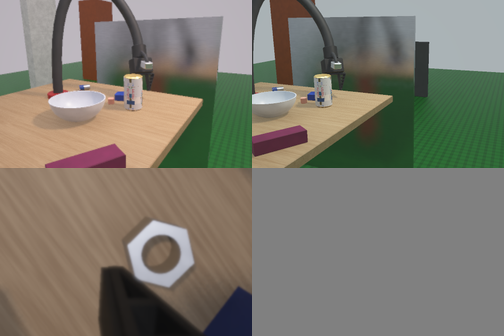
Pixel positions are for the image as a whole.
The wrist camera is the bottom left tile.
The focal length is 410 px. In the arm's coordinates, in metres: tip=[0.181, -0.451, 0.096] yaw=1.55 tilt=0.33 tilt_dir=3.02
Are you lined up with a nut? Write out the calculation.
Nut: pixel (172, 262)
Spot straight below the gripper: (23, 260)
Offset right in the picture ≈ 0.049 m
Offset up in the picture ≈ 0.000 m
Picture right, in the arm's axes = (cos(yaw), sin(yaw)) = (cos(1.55), sin(1.55)) = (0.021, 1.000)
Picture up, in the arm's axes = (-sin(yaw), cos(yaw)) = (-1.000, 0.021)
Move = offset right · picture right + offset up · picture up = 0.049 · (0.021, 1.000) + 0.000 · (-1.000, 0.021) = (0.001, 0.049) m
New position = tip + move = (0.181, -0.451) + (0.001, 0.049) = (0.182, -0.402) m
Length of the move = √(0.001² + 0.049²) = 0.049 m
Lined up (within 0.02 m)? 0.049 ≥ 0.02, so no
